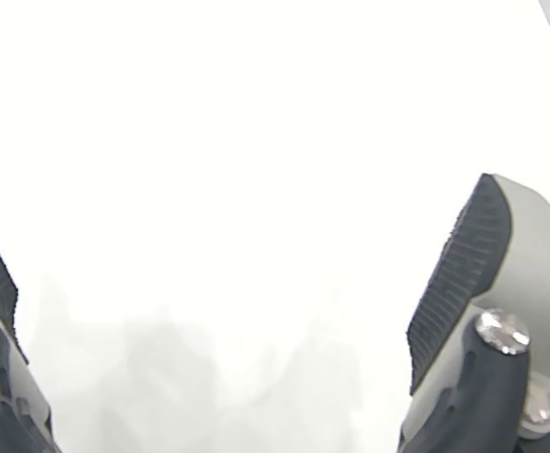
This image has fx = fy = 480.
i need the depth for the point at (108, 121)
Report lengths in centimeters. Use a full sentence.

The z-distance from the camera to the point at (108, 121) is 23.0 cm.

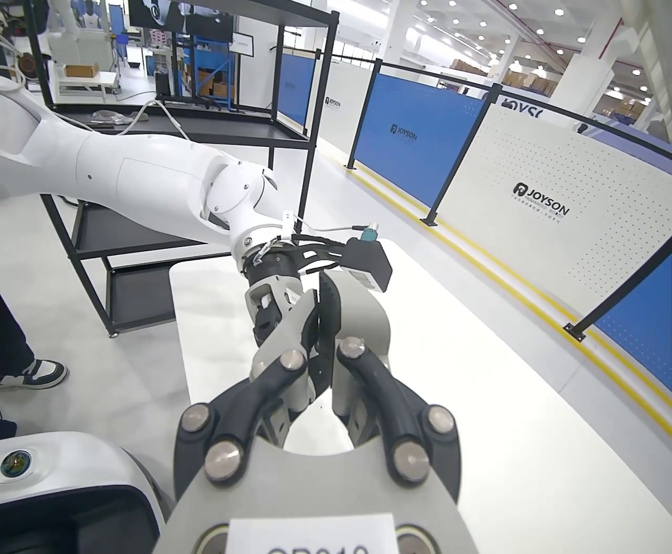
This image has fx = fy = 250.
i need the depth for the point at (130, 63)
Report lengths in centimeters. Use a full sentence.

The z-distance from the camera to the point at (130, 63) is 281.9 cm.

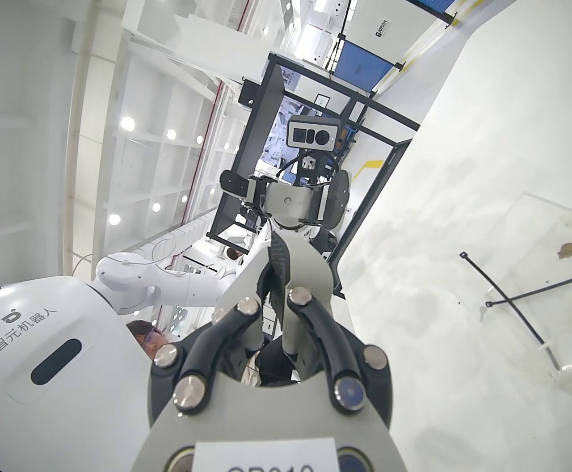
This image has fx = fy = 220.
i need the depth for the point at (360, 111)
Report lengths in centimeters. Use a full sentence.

The z-distance from the camera to the point at (360, 111) is 279.6 cm.

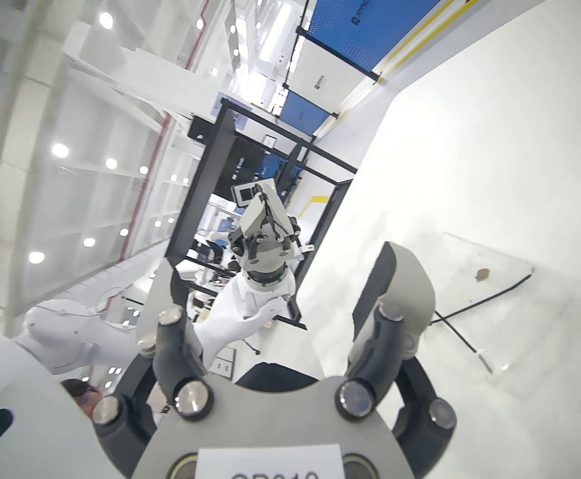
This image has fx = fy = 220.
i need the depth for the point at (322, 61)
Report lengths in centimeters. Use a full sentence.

The z-distance from the camera to the point at (322, 61) is 210.6 cm.

